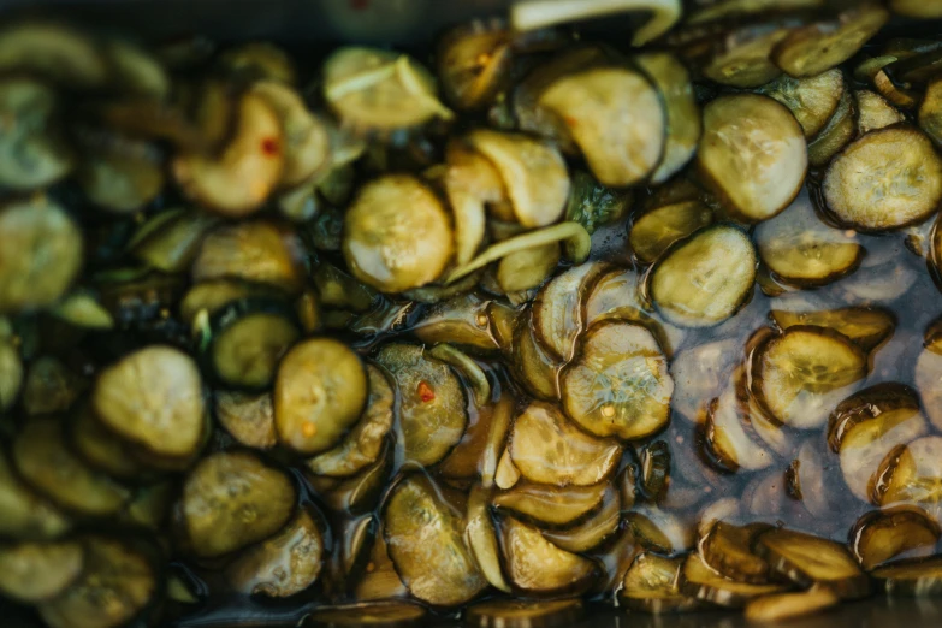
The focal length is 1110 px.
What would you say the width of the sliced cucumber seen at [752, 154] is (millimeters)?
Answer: approx. 34 mm
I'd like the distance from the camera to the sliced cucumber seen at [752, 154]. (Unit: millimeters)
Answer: approx. 339 mm
